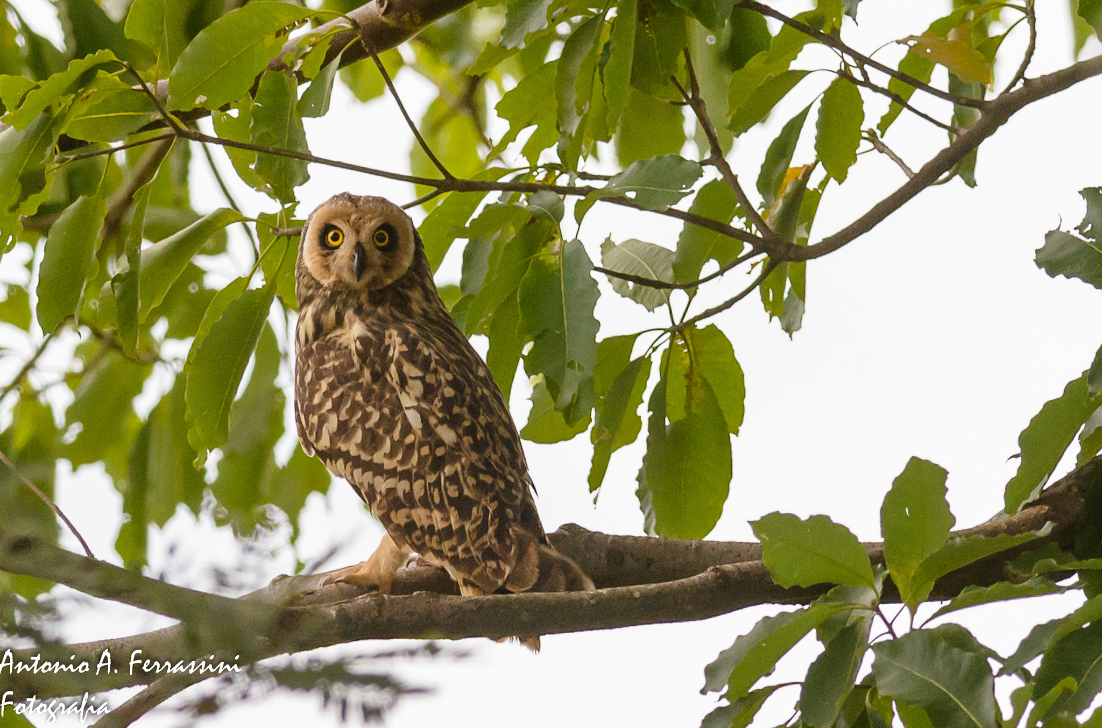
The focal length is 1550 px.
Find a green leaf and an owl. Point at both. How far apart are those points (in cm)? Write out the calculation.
Green leaf: at (253, 439), depth ≈ 124.2 cm
Owl: at (410, 411), depth ≈ 115.7 cm
Gap across the image ≈ 13.6 cm
Depth gap = 124.2 - 115.7 = 8.5 cm
Straight-line distance = √(gap across the image² + depth gap²) = √(13.6² + 8.5²) = 16.0 cm
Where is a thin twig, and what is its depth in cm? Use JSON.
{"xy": [718, 150], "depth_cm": 97.2}
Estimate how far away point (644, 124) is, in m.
1.14
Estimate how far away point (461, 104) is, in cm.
155.5
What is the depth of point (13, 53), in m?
1.38
